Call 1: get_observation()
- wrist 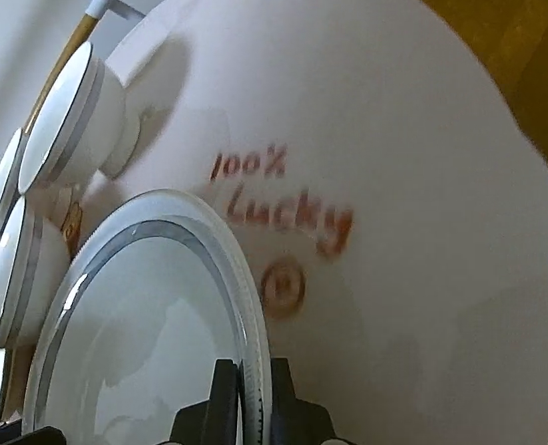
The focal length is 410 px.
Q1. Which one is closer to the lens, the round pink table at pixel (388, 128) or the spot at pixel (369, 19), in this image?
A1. the round pink table at pixel (388, 128)

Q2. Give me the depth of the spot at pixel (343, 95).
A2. 14.9 cm

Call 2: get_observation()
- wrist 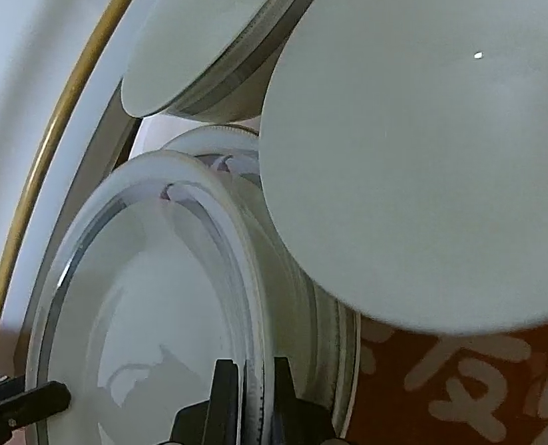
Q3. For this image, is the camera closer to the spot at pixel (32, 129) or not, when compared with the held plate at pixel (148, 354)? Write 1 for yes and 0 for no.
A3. 0

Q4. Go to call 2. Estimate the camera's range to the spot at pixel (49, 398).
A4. 18.4 cm

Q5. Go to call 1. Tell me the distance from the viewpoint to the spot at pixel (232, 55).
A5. 21.5 cm

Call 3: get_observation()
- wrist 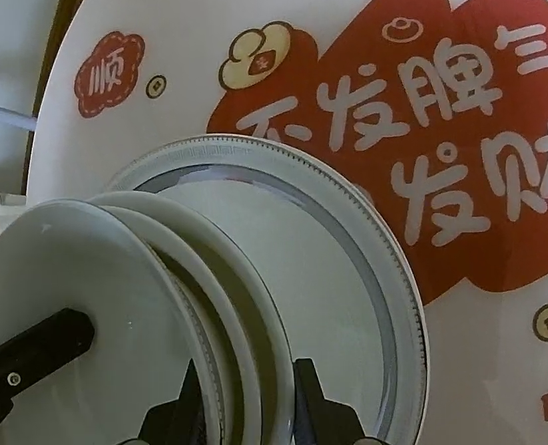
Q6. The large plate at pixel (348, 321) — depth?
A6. 16.8 cm

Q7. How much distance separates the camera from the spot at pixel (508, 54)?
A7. 16.9 cm

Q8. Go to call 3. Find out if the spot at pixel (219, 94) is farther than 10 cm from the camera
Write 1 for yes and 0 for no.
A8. 1

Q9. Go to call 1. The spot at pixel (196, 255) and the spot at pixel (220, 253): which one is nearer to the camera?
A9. the spot at pixel (220, 253)

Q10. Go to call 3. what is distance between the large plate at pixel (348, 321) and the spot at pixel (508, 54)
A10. 15.3 cm

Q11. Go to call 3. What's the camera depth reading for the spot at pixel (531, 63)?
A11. 16.3 cm

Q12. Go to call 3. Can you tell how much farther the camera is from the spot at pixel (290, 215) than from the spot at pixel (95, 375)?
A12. 3.3 cm

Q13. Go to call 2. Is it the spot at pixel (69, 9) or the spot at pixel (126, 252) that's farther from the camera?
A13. the spot at pixel (69, 9)

